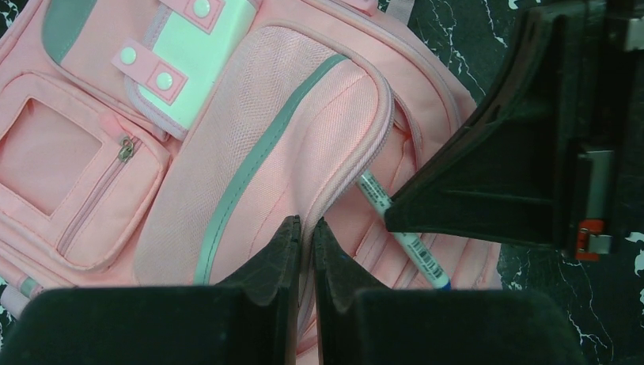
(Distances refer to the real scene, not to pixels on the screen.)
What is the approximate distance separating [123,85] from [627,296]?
0.471 meters

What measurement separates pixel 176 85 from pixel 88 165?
0.089 meters

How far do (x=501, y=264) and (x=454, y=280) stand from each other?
4.84 inches

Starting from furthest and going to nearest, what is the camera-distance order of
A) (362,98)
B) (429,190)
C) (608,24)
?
(429,190), (362,98), (608,24)

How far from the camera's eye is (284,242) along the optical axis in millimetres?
111

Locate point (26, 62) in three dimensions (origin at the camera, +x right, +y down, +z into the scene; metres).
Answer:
(-0.237, -0.097, 0.266)

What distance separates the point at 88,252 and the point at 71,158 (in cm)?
7.5

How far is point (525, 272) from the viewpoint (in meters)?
0.324

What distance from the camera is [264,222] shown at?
0.164 meters

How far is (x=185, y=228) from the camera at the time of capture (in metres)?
0.211

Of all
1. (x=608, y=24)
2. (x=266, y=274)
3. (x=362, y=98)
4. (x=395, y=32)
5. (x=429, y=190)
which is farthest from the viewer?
(x=395, y=32)

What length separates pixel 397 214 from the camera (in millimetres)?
187

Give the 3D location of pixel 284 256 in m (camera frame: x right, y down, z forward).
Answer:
(-0.011, 0.021, 0.099)

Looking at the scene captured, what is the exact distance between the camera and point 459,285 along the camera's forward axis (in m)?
0.233

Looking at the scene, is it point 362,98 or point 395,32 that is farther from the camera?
point 395,32

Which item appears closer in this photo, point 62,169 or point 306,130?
point 306,130

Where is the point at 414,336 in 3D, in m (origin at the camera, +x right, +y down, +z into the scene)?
(0.008, 0.014, 0.031)

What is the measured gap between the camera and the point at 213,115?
0.706 feet

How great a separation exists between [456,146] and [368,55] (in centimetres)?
9.3

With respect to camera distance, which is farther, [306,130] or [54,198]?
[54,198]

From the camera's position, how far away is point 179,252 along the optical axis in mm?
213

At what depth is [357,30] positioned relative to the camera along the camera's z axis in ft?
0.778

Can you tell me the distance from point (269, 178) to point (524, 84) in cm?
11.4
